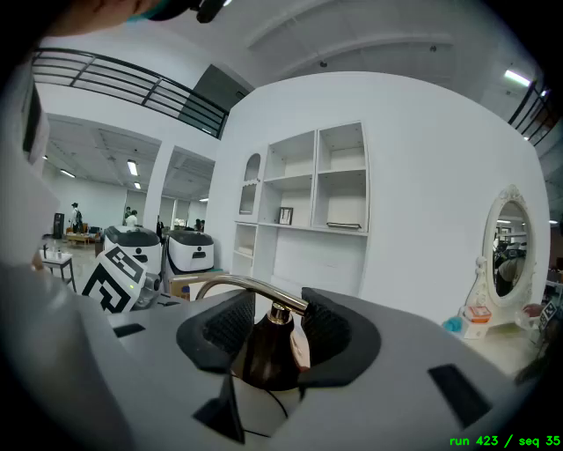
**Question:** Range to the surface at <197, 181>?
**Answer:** approximately 3663 mm

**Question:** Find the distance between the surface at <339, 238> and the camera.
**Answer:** approximately 833 mm

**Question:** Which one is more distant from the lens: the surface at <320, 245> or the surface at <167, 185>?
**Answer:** the surface at <167, 185>

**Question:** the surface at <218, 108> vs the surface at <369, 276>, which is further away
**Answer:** the surface at <218, 108>

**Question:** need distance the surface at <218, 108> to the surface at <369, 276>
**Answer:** approximately 3720 mm

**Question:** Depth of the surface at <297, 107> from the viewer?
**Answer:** approximately 1183 mm

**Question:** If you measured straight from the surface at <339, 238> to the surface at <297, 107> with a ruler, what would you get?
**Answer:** approximately 1423 mm

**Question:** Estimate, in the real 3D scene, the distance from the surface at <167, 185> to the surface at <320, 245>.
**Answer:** approximately 5450 mm

